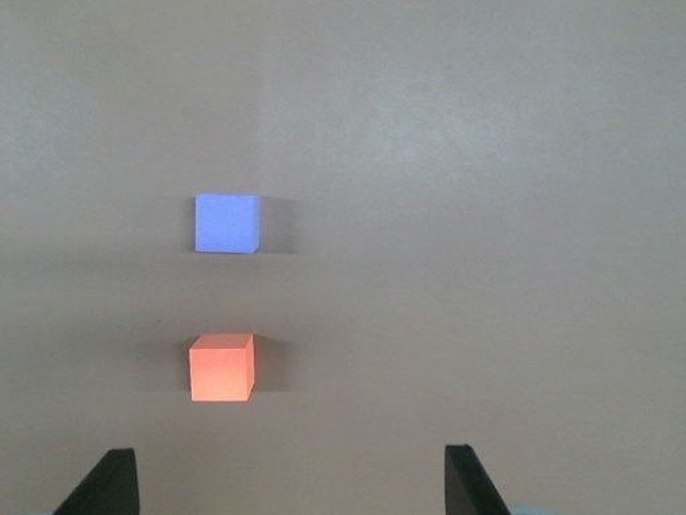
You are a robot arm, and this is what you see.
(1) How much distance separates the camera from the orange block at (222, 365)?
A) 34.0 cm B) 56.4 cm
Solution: B
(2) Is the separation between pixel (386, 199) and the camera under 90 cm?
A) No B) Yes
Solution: B
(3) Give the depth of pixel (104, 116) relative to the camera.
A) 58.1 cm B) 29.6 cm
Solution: A
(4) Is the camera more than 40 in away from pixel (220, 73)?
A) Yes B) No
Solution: B
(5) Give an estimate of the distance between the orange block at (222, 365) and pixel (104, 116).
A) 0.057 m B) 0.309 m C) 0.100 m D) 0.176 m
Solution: B
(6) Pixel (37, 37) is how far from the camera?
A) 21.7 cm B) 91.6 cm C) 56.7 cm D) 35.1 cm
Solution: C
